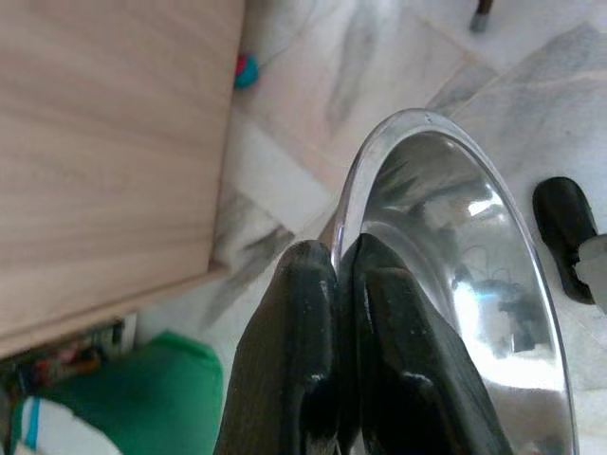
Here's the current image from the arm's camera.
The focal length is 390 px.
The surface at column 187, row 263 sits 660 millimeters from the camera.
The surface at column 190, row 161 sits 603 millimeters from the camera.
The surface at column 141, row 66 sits 468 millimeters from the camera.
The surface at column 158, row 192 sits 546 millimeters from the camera.
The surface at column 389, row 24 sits 676 millimeters from the camera.
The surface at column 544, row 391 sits 182 millimeters from the camera.
